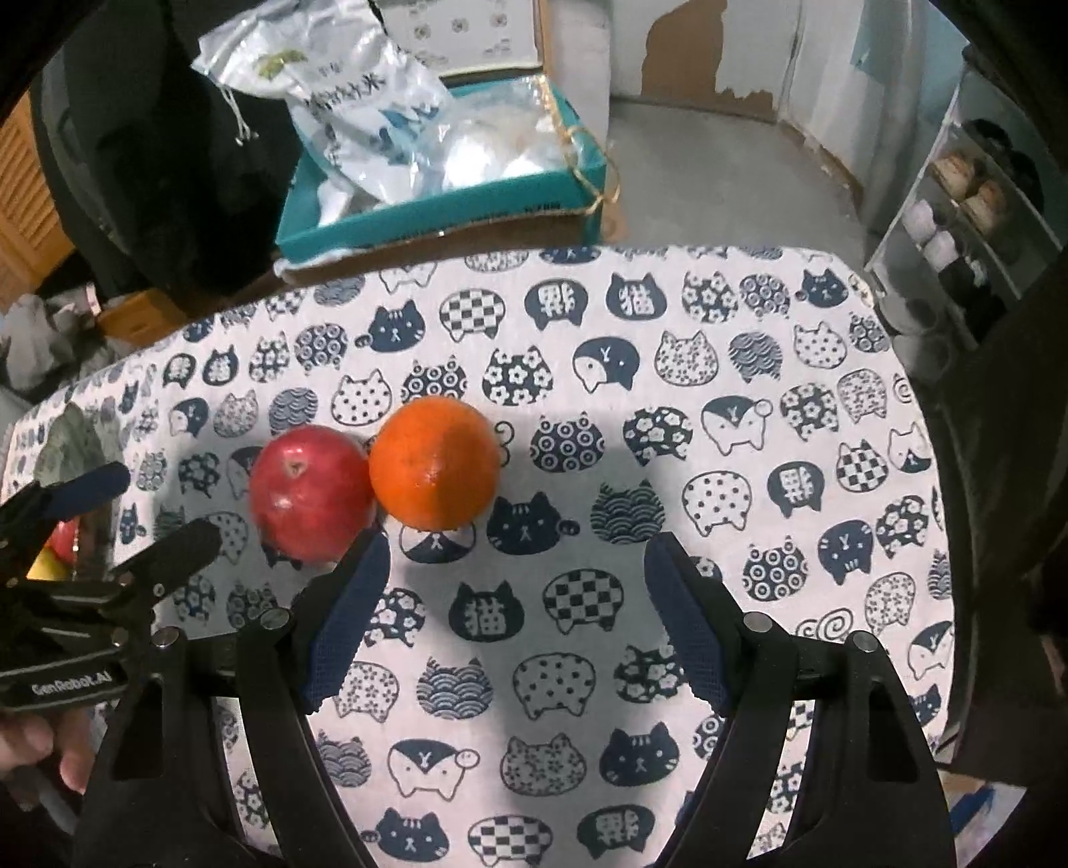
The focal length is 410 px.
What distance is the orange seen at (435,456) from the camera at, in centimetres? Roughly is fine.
18 cm
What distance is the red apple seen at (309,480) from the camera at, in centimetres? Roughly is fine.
17 cm
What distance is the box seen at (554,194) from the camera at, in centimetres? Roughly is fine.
36 cm
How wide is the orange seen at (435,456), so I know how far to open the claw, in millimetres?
62 mm
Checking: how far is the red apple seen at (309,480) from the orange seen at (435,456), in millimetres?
61 mm
